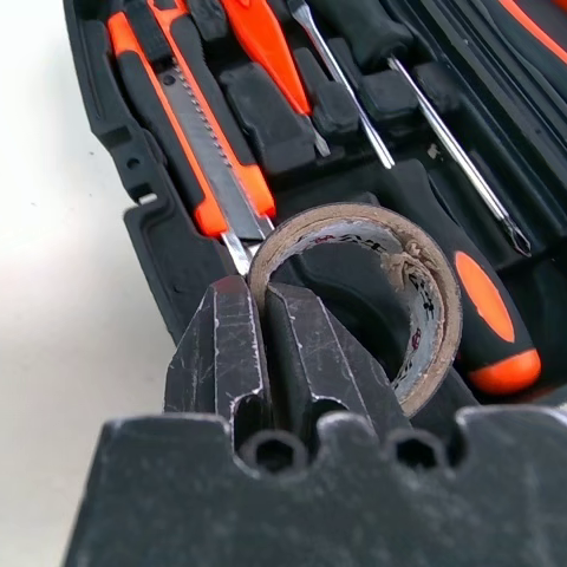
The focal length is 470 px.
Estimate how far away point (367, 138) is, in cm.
17.7
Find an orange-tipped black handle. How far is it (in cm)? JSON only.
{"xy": [466, 272], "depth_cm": 14.7}
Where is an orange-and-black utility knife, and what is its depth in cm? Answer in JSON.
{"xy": [195, 142], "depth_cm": 17.7}
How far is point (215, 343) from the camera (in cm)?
7.1
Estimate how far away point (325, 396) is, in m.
0.061
